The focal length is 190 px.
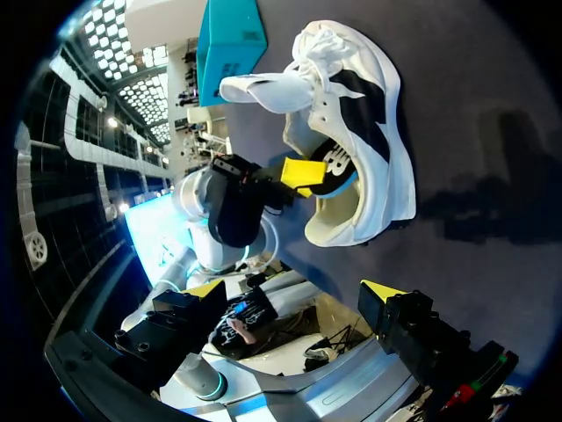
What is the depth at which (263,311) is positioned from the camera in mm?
1424

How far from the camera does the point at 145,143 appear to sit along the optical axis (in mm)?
4793

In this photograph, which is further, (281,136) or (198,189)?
(281,136)

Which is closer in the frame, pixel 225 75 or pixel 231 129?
pixel 225 75

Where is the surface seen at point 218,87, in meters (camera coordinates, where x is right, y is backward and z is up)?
(-0.241, -0.451, 0.412)

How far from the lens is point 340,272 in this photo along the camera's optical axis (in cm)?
36.1

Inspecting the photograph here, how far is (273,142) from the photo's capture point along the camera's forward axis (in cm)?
43.9

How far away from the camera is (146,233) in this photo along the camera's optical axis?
137.4 cm

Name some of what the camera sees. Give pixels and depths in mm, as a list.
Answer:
- insole (338, 177): 155 mm

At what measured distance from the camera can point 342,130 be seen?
0.424 feet

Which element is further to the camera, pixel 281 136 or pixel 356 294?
pixel 281 136

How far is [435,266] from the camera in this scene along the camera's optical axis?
0.556ft

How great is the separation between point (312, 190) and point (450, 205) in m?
0.149

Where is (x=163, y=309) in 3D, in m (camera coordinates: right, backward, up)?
(-0.057, -0.058, -0.041)

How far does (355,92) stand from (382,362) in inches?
26.03

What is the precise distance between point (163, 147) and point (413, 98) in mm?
7385

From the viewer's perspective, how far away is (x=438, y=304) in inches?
6.62

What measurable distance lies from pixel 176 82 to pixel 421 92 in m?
8.066
